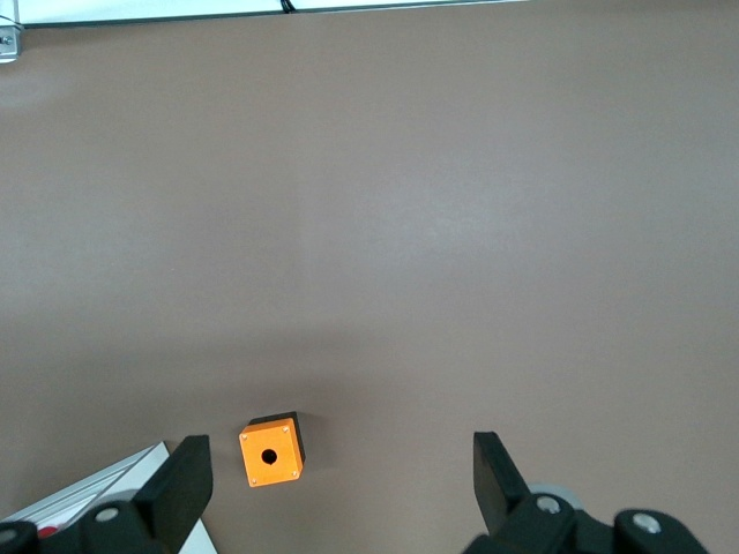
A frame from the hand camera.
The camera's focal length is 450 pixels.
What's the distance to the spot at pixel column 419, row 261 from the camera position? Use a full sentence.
Seen from the camera, the spot at pixel column 419, row 261 lies at a depth of 67.4cm.

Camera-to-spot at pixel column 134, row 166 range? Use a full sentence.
The spot at pixel column 134, row 166 sits 67.1cm from the camera.

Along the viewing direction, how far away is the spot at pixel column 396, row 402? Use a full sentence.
The camera depth at the spot at pixel column 396, row 402 is 68.3cm.

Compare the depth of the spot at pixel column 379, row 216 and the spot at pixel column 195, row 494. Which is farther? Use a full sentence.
Comparing the spot at pixel column 195, row 494 and the spot at pixel column 379, row 216, the more distant object is the spot at pixel column 379, row 216.

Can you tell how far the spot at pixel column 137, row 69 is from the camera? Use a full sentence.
The estimated depth of the spot at pixel column 137, row 69 from the camera is 66.5cm.

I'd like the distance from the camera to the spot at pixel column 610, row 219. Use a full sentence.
The spot at pixel column 610, row 219 lies at roughly 66.8cm from the camera.

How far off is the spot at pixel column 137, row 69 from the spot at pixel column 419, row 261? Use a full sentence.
The straight-line distance between the spot at pixel column 419, row 261 and the spot at pixel column 137, row 69 is 51.2cm.

